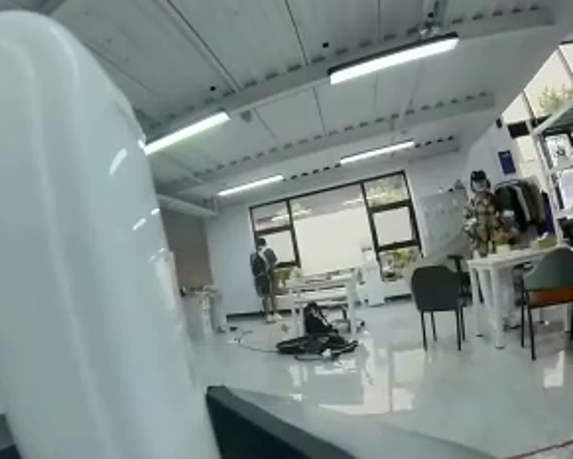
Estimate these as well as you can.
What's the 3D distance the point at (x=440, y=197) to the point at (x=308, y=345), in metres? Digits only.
4.02

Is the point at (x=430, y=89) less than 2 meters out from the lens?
no

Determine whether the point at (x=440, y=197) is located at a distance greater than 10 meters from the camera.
no

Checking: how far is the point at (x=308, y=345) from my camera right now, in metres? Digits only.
3.38

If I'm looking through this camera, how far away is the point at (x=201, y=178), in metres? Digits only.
5.09

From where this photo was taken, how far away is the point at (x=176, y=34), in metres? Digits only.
2.00

